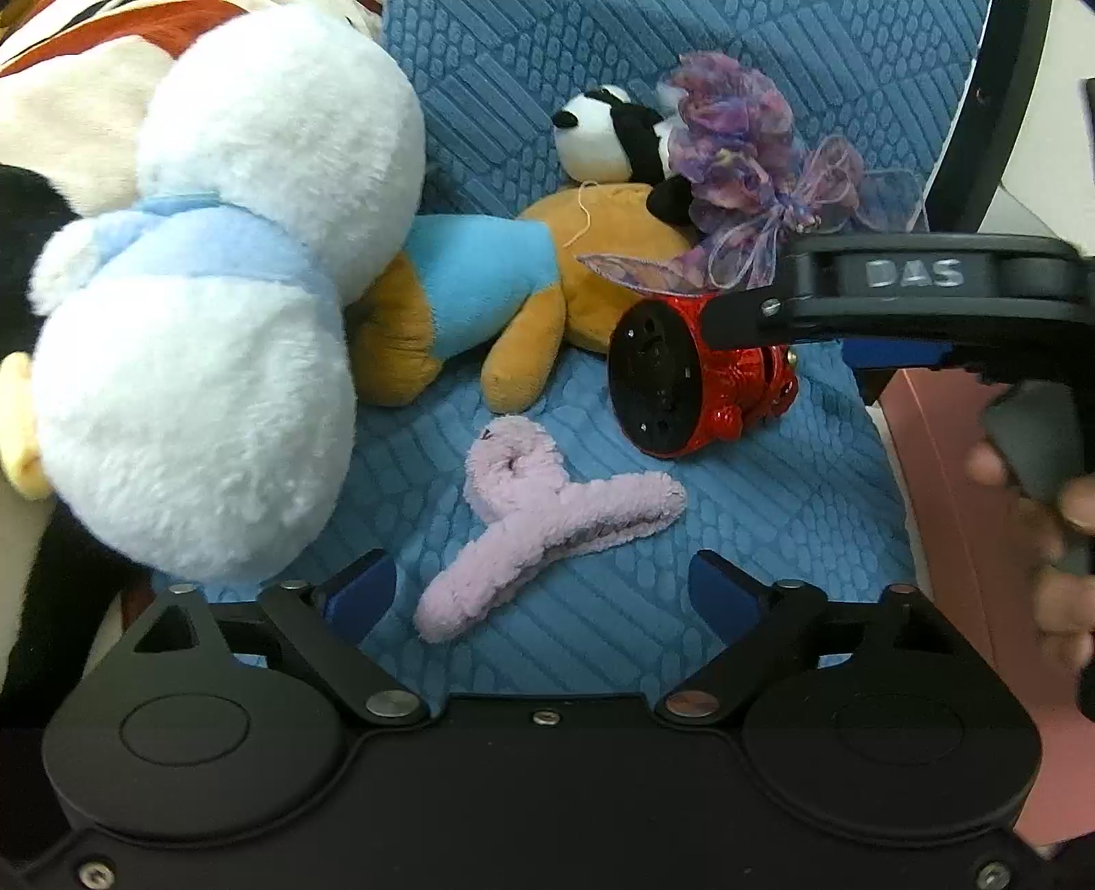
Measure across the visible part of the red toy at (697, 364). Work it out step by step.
Physical size: about 6.8 cm
Endpoints: (676, 295), (721, 440)
Size in pixels = sqrt((721 - 676)^2 + (440 - 295)^2) = 152 px
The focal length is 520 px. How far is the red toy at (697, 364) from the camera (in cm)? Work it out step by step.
Distance = focal length * physical size / size in pixels = 520 * 6.8 / 152 = 23.3 cm
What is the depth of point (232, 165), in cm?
12.2
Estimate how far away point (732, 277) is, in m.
0.226
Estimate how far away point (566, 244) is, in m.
0.248
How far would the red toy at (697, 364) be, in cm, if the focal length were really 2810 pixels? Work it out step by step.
Distance = focal length * physical size / size in pixels = 2810 * 6.8 / 152 = 125.7 cm
